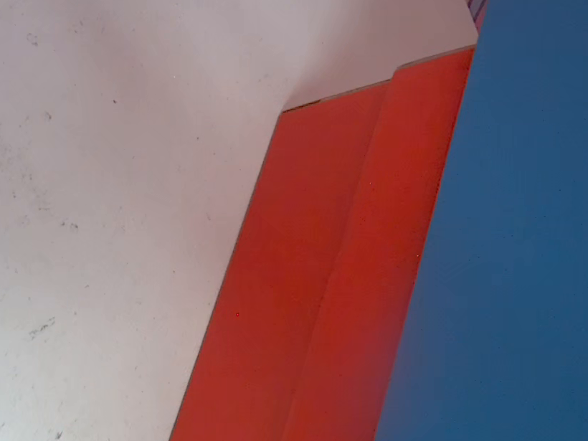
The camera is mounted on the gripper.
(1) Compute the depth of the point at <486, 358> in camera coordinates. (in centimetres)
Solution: About 17.2 cm
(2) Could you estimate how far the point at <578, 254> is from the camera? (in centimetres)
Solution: About 17.3 cm
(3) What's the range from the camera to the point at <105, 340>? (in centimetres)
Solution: About 21.3 cm
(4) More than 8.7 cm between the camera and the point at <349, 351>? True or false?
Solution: True
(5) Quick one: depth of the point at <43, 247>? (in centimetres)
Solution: About 19.4 cm
